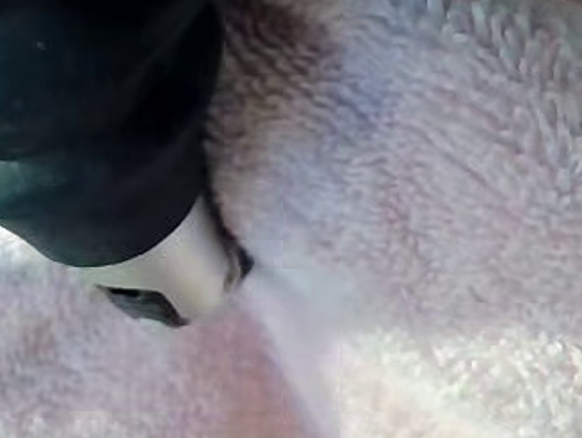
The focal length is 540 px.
The range from the camera to the surface at (70, 100) is 69 millimetres.
The distance from the camera to the surface at (16, 107) is 66 millimetres.
Seen from the camera, the surface at (121, 41) lies at a depth of 67 millimetres.
Along the camera's viewing axis, the surface at (125, 70) is 70 millimetres out.
The depth at the surface at (34, 88) is 65 millimetres.
The camera sees the surface at (68, 113) at a depth of 70 millimetres.
